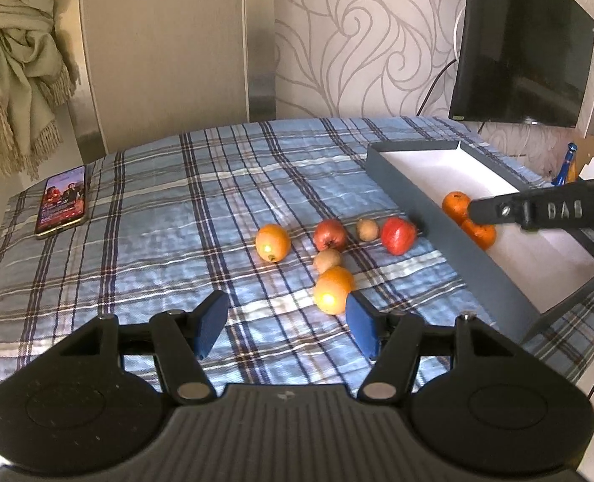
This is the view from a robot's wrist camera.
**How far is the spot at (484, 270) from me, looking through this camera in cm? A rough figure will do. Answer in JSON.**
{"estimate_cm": 23}

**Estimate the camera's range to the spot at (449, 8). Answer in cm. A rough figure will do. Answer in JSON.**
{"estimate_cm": 56}

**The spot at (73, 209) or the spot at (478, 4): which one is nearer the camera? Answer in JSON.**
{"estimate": "spot at (73, 209)"}

